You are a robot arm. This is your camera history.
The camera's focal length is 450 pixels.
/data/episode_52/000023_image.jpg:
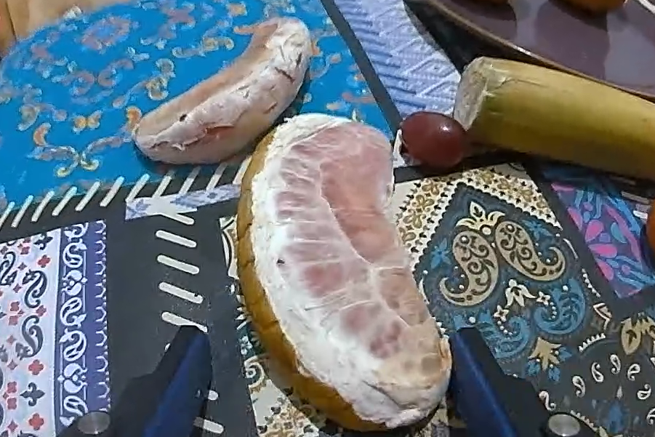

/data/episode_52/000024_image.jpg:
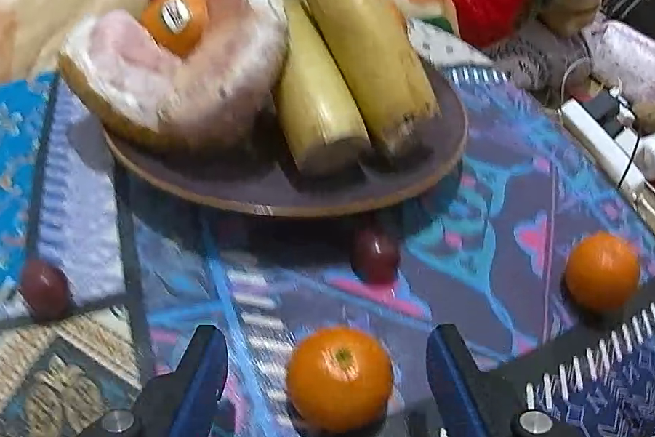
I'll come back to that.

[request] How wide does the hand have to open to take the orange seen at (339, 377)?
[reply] Around 33 millimeters across.
